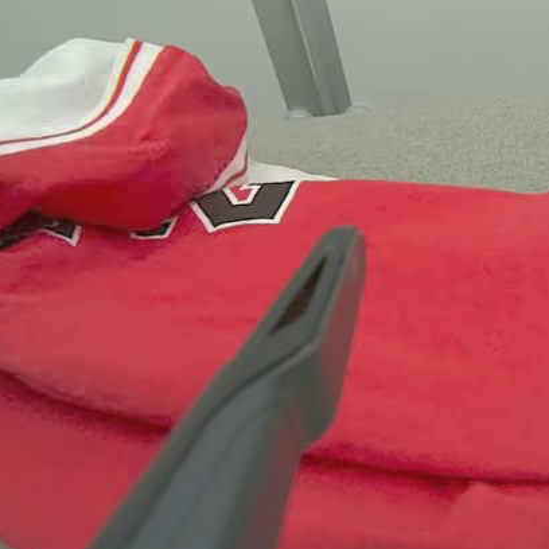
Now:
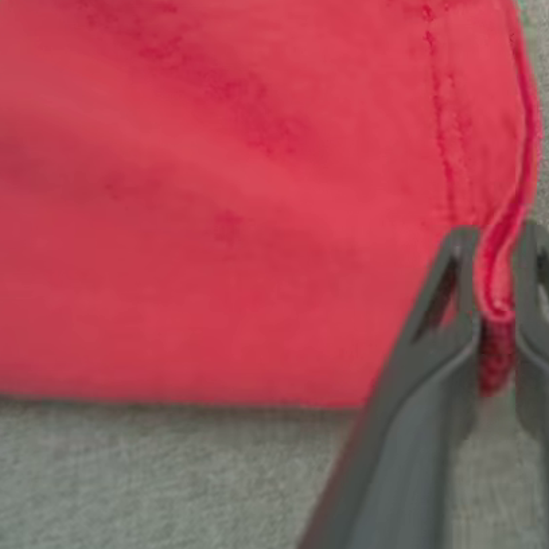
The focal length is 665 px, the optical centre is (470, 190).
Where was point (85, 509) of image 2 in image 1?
out of view
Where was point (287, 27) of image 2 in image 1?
[499, 415]
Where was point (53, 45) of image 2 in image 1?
hidden
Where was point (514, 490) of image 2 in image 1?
out of view
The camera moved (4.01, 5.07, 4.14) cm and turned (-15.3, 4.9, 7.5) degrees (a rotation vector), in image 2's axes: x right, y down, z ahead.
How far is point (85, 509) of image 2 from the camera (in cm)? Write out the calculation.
Match in image 1: out of view, so can't triangulate
Depth ~ 11.7 cm
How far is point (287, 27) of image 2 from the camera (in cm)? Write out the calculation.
Match in image 1: (499, 415)
Lens distortion: small
Corrected for the turn = (499, 415) rotated by (15.3, -4.9, -7.5) degrees = (458, 228)
Parallax in y = 228 - 27 = 201 px
Pixels from centre = 228 - 190 = 38 px
Depth = (focal length * move down - pixels from centre * move ahead) / parallax = (665 * 5.07 - 38 * 4.14) / 201 = (3371.55 - 157.32) / 201 = 3214.23 / 201 = 16.0 cm
